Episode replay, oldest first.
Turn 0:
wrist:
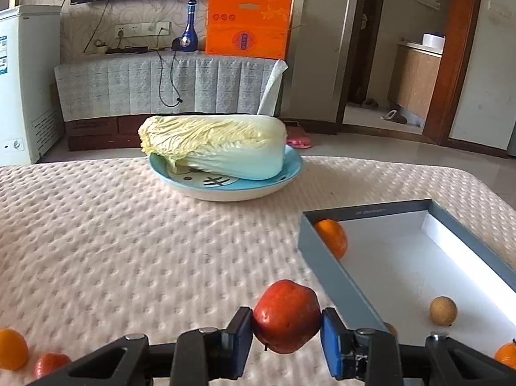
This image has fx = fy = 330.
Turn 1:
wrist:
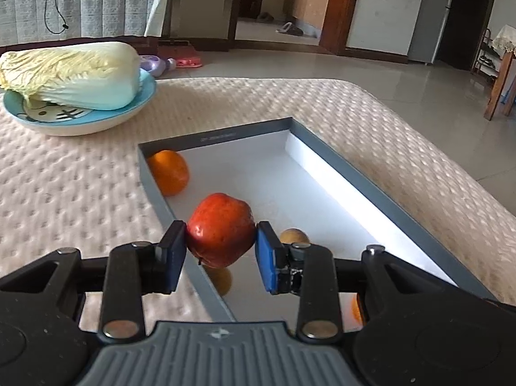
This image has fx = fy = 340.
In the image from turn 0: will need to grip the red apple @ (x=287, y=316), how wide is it 3.2 centimeters wide.
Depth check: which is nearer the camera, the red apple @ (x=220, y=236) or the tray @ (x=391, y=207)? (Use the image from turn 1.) I'd say the red apple.
